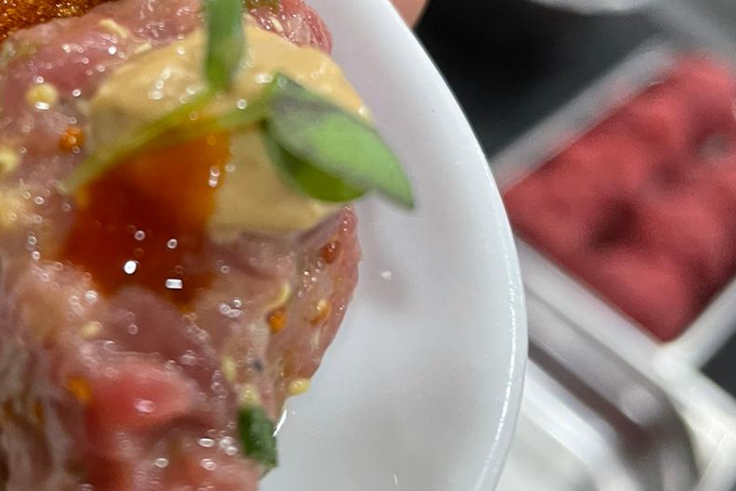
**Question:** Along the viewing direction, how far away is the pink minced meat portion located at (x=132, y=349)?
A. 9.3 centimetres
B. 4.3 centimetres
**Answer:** A. 9.3 centimetres

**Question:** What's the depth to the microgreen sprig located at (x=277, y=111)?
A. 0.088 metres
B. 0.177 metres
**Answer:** A. 0.088 metres

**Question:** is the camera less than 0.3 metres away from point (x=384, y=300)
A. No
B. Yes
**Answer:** B. Yes

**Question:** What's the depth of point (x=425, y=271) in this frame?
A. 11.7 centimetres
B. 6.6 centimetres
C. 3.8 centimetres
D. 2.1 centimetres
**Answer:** A. 11.7 centimetres

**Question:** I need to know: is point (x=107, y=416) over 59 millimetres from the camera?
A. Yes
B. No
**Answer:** A. Yes

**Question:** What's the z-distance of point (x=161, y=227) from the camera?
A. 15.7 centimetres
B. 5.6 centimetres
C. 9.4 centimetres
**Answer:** C. 9.4 centimetres

